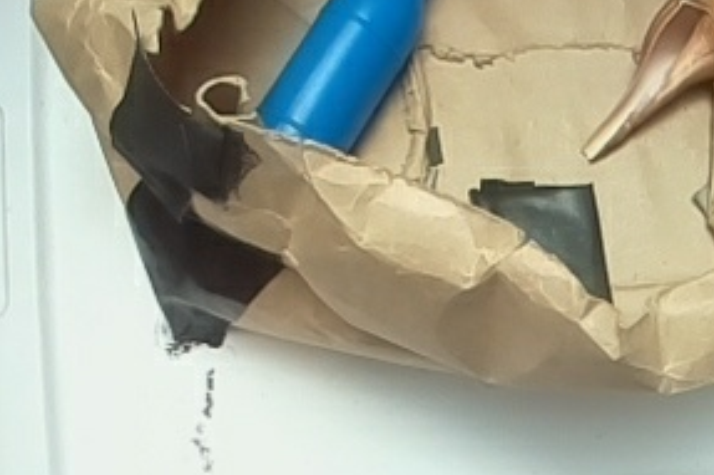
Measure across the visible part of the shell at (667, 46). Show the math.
Physical span ≈ 2.8 cm
Edge pixels: (652, 22), (695, 89)
Span in the image = √((695 − 652)² + (89 − 22)²) = 80 px
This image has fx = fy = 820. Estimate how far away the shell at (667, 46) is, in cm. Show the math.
Depth = focal length × physical span ÷ span in the image = 820 × 2.8 ÷ 80 = 28.7 cm
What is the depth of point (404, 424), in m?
0.290
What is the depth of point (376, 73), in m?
0.286
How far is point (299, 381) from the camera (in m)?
0.291
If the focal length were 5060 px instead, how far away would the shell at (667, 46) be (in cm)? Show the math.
Depth = focal length × physical span ÷ span in the image = 5060 × 2.8 ÷ 80 = 177.1 cm
